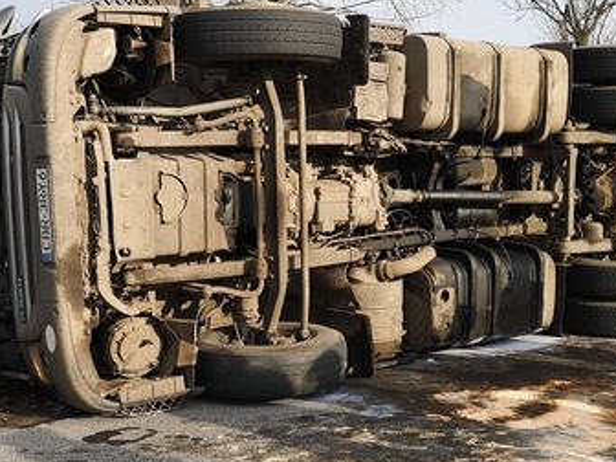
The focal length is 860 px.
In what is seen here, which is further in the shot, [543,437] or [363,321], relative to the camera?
[363,321]

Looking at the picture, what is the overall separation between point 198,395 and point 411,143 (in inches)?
86.3

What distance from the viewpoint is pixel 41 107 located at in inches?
164

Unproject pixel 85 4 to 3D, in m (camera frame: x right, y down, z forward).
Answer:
(-1.11, -1.13, 4.38)

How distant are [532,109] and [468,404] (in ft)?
8.03

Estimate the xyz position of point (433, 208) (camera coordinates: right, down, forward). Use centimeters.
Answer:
(91, -17, 621)

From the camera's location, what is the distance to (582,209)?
704 centimetres

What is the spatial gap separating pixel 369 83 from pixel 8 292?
239 cm

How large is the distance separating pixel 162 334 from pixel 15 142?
124cm

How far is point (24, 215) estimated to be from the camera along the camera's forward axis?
14.2ft

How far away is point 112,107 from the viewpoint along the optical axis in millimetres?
4476

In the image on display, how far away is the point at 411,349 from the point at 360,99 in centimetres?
177

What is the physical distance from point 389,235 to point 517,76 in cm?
151

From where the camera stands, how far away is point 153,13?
461cm

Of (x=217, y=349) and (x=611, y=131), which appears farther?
(x=611, y=131)

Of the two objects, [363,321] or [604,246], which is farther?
[604,246]

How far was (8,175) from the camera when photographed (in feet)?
14.3

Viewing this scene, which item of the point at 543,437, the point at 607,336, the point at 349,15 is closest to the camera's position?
the point at 543,437

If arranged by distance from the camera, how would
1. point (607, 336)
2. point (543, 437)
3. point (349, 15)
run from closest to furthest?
point (543, 437), point (349, 15), point (607, 336)

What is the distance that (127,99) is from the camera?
487 centimetres

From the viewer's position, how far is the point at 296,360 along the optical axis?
4.68m

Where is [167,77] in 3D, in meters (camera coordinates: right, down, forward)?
(-0.76, -0.84, 4.78)

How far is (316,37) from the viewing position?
15.3ft
